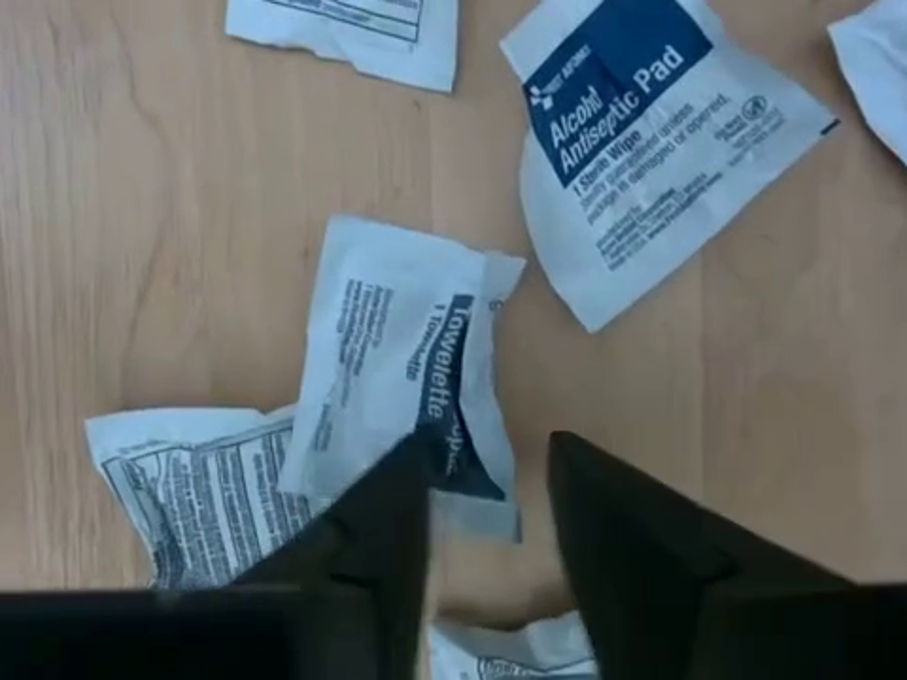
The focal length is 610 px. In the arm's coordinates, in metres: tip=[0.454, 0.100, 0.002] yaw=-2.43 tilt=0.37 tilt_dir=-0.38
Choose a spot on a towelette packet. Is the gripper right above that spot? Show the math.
Towelette packet: at (405, 369)
Going straight down, the gripper lands at: (483, 452)
Offset right in the image ~ -0.015 m
Offset up in the image ~ 0.015 m
Image right, in the arm's axes = (cos(yaw), sin(yaw)) = (cos(-2.43), sin(-2.43)) = (-0.757, -0.653)
Image up, in the arm's axes = (-sin(yaw), cos(yaw)) = (0.653, -0.757)
Move = offset right * image right + offset up * image up = -0.015 * (-0.757, -0.653) + 0.015 * (0.653, -0.757) = (0.021, -0.002) m
New position = tip + move = (0.454, 0.100) + (0.021, -0.002) = (0.475, 0.098) m
Length of the move = sqrt(0.021**2 + (-0.002)**2) = 0.021 m
Lined up (within 0.02 m)? 0.021 >= 0.02, so no
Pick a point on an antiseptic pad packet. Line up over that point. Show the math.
Antiseptic pad packet: at (647, 140)
Going straight down, the gripper lands at: (483, 452)
Offset right in the image ~ 0.027 m
Offset up in the image ~ 0.053 m
Image right, in the arm's axes = (cos(yaw), sin(yaw)) = (cos(-2.43), sin(-2.43)) = (-0.757, -0.653)
Image up, in the arm's axes = (-sin(yaw), cos(yaw)) = (0.653, -0.757)
Move = offset right * image right + offset up * image up = 0.027 * (-0.757, -0.653) + 0.053 * (0.653, -0.757) = (0.014, -0.058) m
New position = tip + move = (0.454, 0.100) + (0.014, -0.058) = (0.468, 0.042) m
Length of the move = sqrt(0.014**2 + (-0.058)**2) = 0.060 m
Lined up before the move (within 0.02 m)? 0.060 >= 0.02, so no
